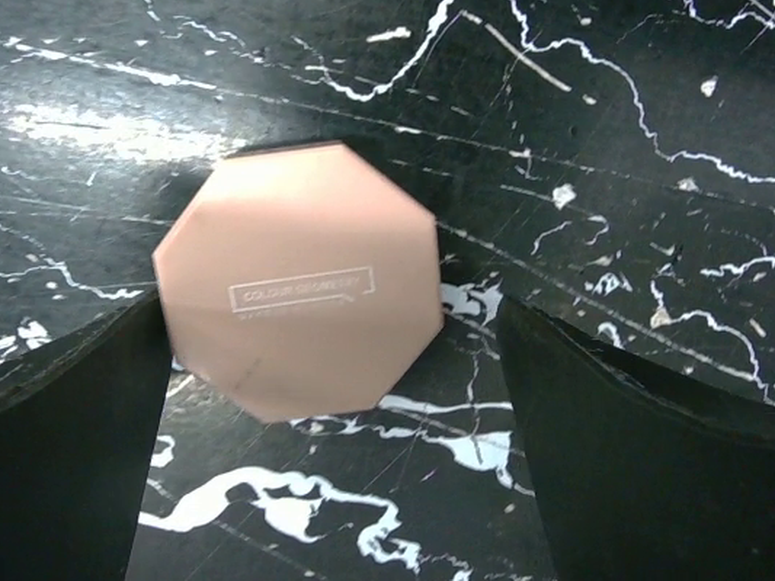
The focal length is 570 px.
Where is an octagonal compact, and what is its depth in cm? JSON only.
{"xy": [297, 265], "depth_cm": 12.5}
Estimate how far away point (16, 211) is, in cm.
15.0
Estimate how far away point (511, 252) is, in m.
0.161
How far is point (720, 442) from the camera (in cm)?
6.2
